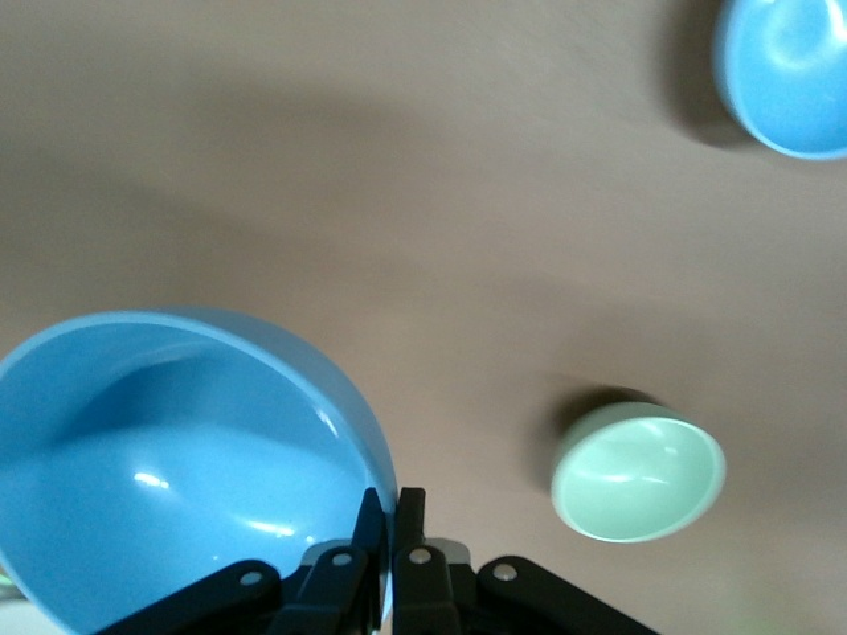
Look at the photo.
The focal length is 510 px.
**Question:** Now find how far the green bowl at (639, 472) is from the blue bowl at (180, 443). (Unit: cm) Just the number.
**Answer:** 39.5

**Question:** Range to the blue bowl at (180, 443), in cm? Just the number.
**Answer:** 19.1

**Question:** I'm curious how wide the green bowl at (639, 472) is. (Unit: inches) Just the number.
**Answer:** 5.5

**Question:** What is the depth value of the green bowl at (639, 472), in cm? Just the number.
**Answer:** 45.4

